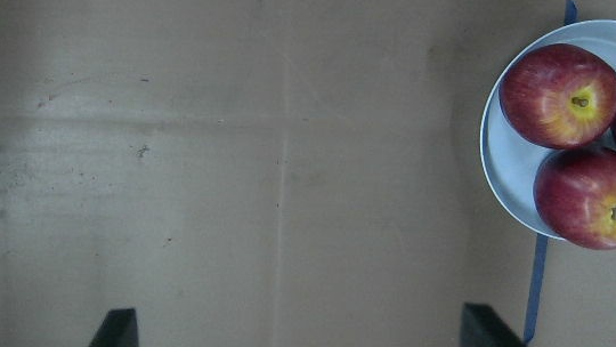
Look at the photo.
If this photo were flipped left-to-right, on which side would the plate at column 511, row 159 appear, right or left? Left.
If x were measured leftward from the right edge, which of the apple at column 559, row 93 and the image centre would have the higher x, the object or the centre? The centre.
